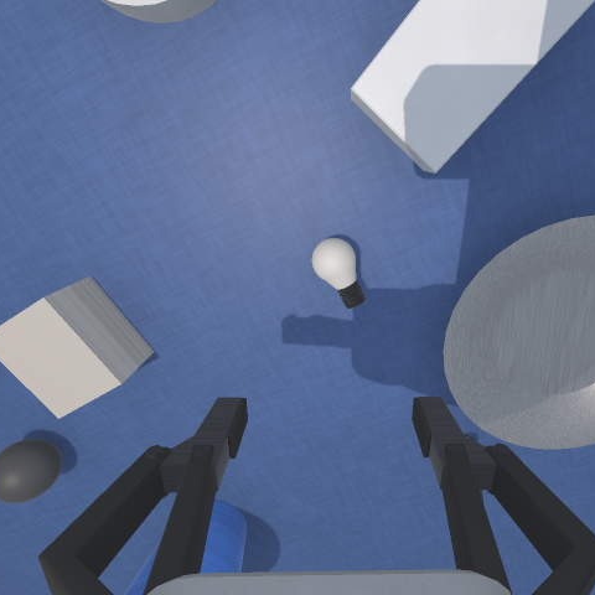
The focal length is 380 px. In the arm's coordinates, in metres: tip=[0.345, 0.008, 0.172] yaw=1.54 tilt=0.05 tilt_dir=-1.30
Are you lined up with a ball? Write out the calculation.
Ball: pixel (24, 470)
Where the gripper would land: (338, 316)
Error right in the image ≈ -0.214 m
Error up in the image ≈ -0.108 m
Image right, in the arm's axes = (cos(yaw), sin(yaw)) = (cos(1.54), sin(1.54)) = (0.031, 1.000)
Image up, in the arm's axes = (-sin(yaw), cos(yaw)) = (-1.000, 0.031)
Move = error right × image right + error up × image up = -0.214 × (0.031, 1.000) + (-0.108) × (-1.000, 0.031) = (0.101, -0.217) m
New position = tip + move = (0.345, 0.008) + (0.101, -0.217) = (0.446, -0.209) m
Distance to move = √(0.101² + (-0.217)²) = 0.239 m
Lined up (within 0.02 m)? 0.239 ≥ 0.02, so no
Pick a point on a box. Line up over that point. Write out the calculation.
Box: pixel (456, 68)
Where the gripper would land: (338, 316)
Error right in the image ≈ 0.051 m
Error up in the image ≈ 0.136 m
Image right, in the arm's axes = (cos(yaw), sin(yaw)) = (cos(1.54), sin(1.54)) = (0.031, 1.000)
Image up, in the arm's axes = (-sin(yaw), cos(yaw)) = (-1.000, 0.031)
Move = error right × image right + error up × image up = 0.051 × (0.031, 1.000) + 0.136 × (-1.000, 0.031) = (-0.134, 0.055) m
New position = tip + move = (0.345, 0.008) + (-0.134, 0.055) = (0.211, 0.063) m
Distance to move = √((-0.134)² + 0.055²) = 0.145 m
Lined up already (within 0.02 m)? 0.145 ≥ 0.02, so no
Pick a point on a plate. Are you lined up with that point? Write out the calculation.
Plate: pixel (579, 331)
Where the gripper would land: (338, 316)
Error right in the image ≈ 0.156 m
Error up in the image ≈ -0.004 m
Image right, in the arm's axes = (cos(yaw), sin(yaw)) = (cos(1.54), sin(1.54)) = (0.031, 1.000)
Image up, in the arm's axes = (-sin(yaw), cos(yaw)) = (-1.000, 0.031)
Move = error right × image right + error up × image up = 0.156 × (0.031, 1.000) + (-0.004) × (-1.000, 0.031) = (0.009, 0.156) m
New position = tip + move = (0.345, 0.008) + (0.009, 0.156) = (0.354, 0.164) m
Distance to move = √(0.009² + 0.156²) = 0.156 m
Lined up (within 0.02 m)? 0.156 ≥ 0.02, so no
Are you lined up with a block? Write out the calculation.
Block: pixel (70, 346)
Where the gripper would land: (338, 316)
Error right in the image ≈ -0.154 m
Error up in the image ≈ -0.007 m
Image right, in the arm's axes = (cos(yaw), sin(yaw)) = (cos(1.54), sin(1.54)) = (0.031, 1.000)
Image up, in the arm's axes = (-sin(yaw), cos(yaw)) = (-1.000, 0.031)
Move = error right × image right + error up × image up = -0.154 × (0.031, 1.000) + (-0.007) × (-1.000, 0.031) = (0.002, -0.154) m
New position = tip + move = (0.345, 0.008) + (0.002, -0.154) = (0.347, -0.146) m
Distance to move = √(0.002² + (-0.154)²) = 0.154 m
Lined up (within 0.02 m)? 0.154 ≥ 0.02, so no
